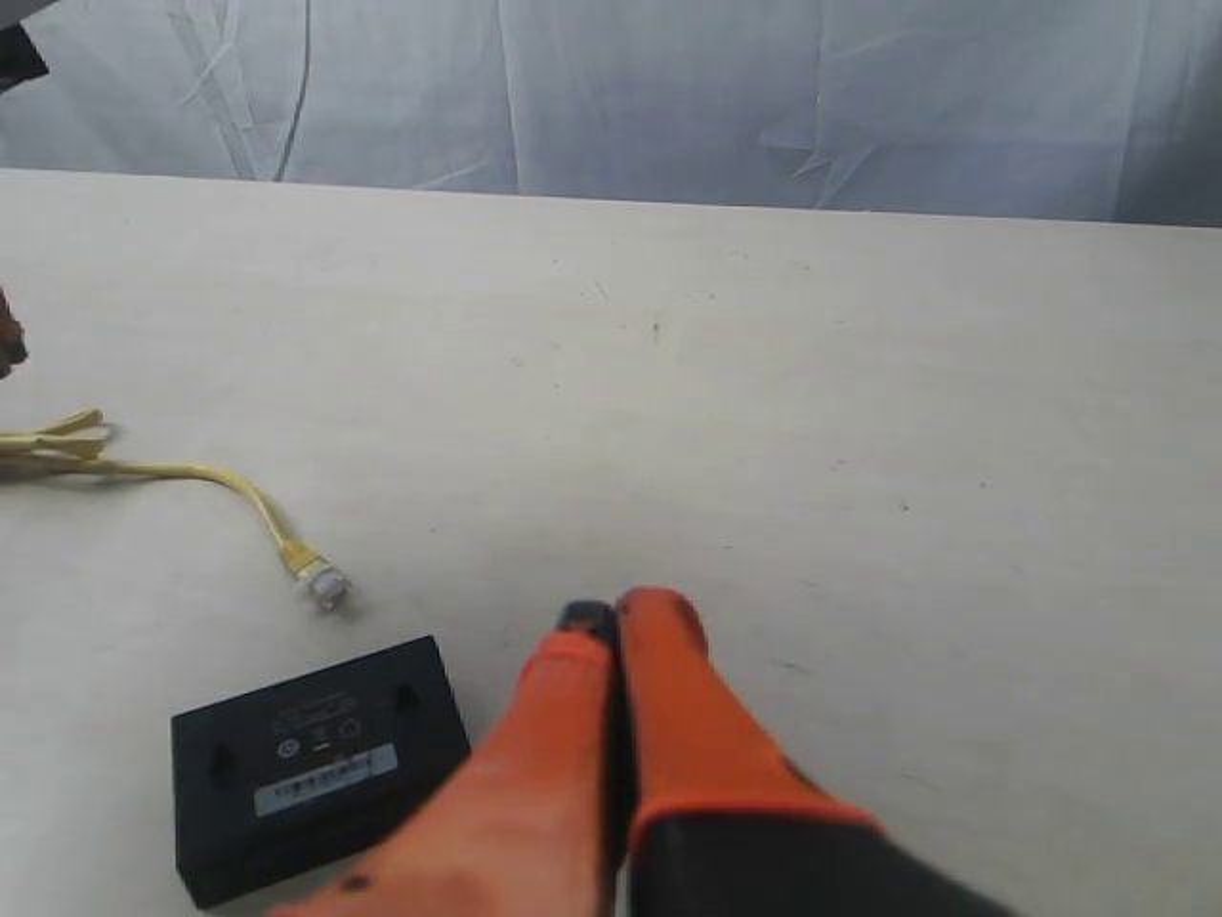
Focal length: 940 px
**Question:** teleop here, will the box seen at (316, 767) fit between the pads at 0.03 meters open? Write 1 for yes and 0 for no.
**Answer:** 0

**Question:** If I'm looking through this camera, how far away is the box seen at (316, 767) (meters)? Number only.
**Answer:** 0.281

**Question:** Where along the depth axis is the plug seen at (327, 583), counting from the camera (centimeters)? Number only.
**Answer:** 36.7

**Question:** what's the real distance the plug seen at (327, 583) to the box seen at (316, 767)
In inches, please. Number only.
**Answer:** 3.8

